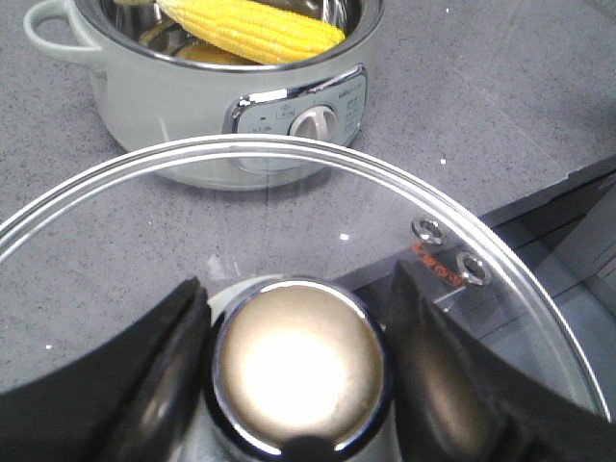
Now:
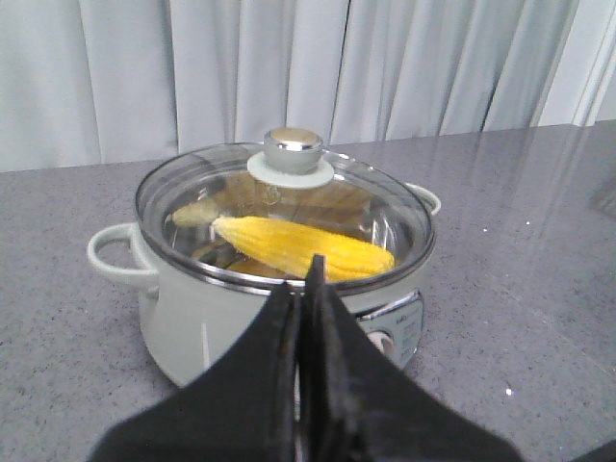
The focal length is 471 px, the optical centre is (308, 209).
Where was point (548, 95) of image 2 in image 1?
out of view
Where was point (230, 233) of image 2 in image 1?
[176, 11]
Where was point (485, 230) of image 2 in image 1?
[448, 10]
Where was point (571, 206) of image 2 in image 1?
out of view
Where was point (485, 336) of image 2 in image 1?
[430, 114]
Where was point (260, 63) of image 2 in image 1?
out of view
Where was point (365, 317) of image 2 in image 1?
[310, 90]
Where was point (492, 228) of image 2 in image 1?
[455, 8]
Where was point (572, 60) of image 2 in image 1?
out of view
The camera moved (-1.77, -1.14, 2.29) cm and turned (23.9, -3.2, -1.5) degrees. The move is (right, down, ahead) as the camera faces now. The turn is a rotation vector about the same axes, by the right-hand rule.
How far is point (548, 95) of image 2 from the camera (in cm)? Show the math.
Match in image 1: out of view, so can't triangulate
Depth: about 110.1 cm
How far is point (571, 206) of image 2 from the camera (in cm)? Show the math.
Match in image 1: out of view, so can't triangulate
Depth: about 75.4 cm
